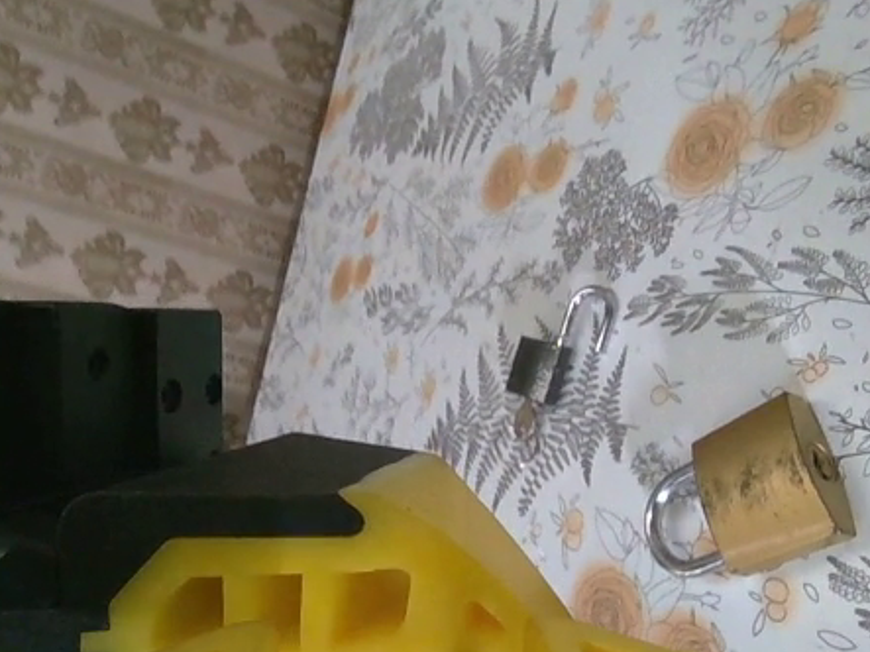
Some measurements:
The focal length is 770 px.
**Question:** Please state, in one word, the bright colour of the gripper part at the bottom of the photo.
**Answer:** Yellow

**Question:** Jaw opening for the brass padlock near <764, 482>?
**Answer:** Best guess: 4.7 centimetres.

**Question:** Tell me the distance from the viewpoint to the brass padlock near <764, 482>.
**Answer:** It's about 23.5 centimetres away.

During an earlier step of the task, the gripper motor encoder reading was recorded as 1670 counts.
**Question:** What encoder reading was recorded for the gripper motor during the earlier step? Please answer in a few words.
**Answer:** 1670 counts

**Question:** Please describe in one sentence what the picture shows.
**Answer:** Two padlocks, one brass-coloured and a smaller dark and silver one with a key, lie on a white surface with a floral and fern pattern, with part of a gripper visible at the lower left.

